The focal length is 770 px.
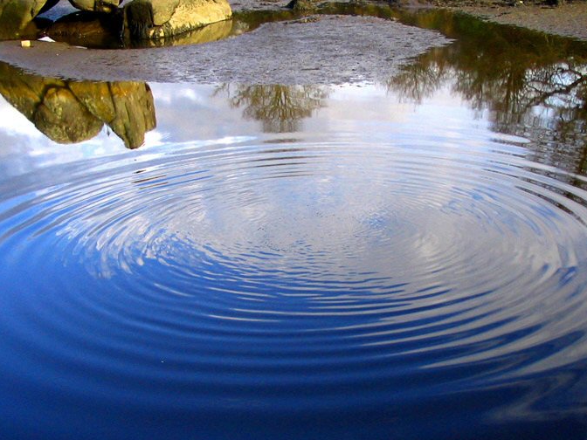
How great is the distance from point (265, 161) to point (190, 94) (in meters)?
3.76

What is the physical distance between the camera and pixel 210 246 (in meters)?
5.97

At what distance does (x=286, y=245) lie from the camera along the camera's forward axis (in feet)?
19.5

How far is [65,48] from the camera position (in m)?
15.4

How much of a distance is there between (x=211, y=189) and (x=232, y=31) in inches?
411

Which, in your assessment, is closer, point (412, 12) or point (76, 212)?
point (76, 212)

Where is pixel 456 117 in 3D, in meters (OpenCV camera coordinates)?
(2.04, -1.29, 9.58)

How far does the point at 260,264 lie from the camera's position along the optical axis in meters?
5.66

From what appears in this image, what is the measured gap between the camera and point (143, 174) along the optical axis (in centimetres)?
766

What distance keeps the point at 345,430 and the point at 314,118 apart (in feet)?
20.2

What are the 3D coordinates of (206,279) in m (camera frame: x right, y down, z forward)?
(-0.62, 0.42, 5.44)

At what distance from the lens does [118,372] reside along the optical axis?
14.6ft

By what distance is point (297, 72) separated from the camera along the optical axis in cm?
1261

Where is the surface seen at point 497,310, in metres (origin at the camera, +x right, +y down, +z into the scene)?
(1.33, 0.59, 4.95)

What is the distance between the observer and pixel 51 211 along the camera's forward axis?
6788 mm

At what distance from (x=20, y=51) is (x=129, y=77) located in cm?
374

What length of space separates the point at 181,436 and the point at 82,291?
5.86 ft

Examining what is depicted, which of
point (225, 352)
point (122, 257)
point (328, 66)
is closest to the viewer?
point (225, 352)

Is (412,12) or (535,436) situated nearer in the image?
(535,436)

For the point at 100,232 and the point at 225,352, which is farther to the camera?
the point at 100,232

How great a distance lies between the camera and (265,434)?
12.9ft

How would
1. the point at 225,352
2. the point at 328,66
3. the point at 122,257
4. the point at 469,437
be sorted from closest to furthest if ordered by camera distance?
the point at 469,437 < the point at 225,352 < the point at 122,257 < the point at 328,66

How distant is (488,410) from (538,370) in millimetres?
501
